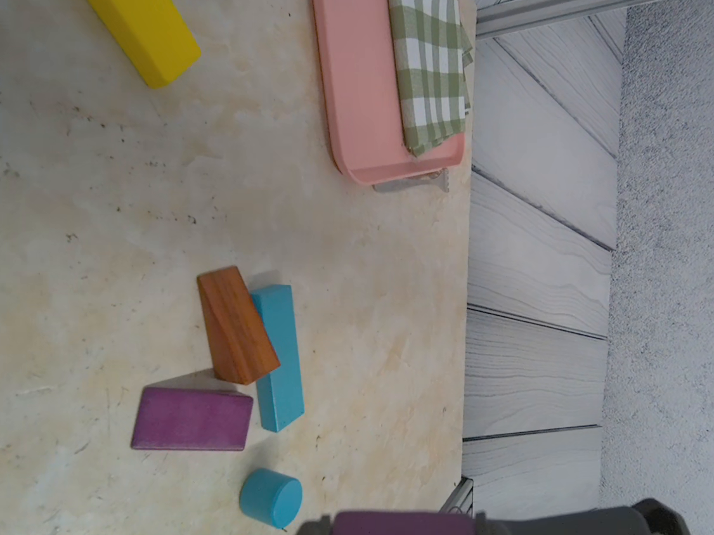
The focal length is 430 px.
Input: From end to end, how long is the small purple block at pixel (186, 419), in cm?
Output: 6 cm.
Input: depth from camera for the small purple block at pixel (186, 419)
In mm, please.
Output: 227 mm.
